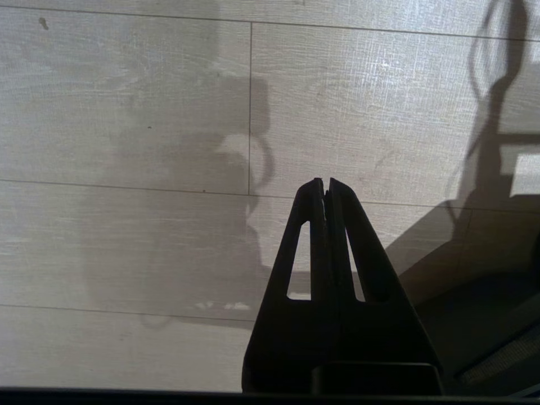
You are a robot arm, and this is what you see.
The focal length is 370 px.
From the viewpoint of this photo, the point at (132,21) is 39 cm away.
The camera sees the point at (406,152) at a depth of 42 cm.
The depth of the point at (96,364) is 59 cm.
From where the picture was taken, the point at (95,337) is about 57 cm away.
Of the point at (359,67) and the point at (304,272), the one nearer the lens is the point at (359,67).
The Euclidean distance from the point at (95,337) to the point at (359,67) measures 53 cm.
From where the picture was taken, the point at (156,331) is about 55 cm away.
